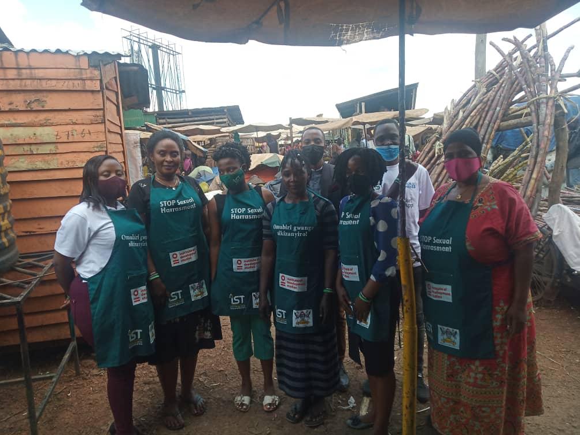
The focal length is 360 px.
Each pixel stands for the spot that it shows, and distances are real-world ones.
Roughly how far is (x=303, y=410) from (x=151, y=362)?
123cm

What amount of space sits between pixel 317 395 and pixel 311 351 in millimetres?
350

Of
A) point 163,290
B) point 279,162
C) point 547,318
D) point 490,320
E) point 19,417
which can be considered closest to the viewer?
point 490,320

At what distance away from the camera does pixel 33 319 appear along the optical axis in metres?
3.87

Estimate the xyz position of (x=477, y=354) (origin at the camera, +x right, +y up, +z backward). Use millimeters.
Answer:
(1031, -751, -1954)

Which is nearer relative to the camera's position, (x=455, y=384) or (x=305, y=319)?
(x=455, y=384)

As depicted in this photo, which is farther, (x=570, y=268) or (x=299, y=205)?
(x=570, y=268)

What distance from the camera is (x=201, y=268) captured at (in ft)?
9.17

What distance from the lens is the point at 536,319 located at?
14.6 feet

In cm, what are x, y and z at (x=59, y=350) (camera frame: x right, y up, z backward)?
(-271, -157, -419)

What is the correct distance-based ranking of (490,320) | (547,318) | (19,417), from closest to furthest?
(490,320)
(19,417)
(547,318)

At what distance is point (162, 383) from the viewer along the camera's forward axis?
111 inches

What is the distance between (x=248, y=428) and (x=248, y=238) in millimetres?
1477

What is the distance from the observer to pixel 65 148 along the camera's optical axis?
152 inches

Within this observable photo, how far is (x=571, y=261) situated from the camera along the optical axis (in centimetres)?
416

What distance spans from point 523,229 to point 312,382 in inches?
70.9

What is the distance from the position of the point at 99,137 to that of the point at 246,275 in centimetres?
254

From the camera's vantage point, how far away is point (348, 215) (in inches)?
91.4

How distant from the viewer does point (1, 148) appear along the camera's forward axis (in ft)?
9.86

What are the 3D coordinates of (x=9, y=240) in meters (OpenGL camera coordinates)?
(-2.30, -0.19, -2.92)

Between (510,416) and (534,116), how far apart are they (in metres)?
3.57

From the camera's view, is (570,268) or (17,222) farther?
(570,268)

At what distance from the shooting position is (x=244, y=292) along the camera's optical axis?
2.78 meters
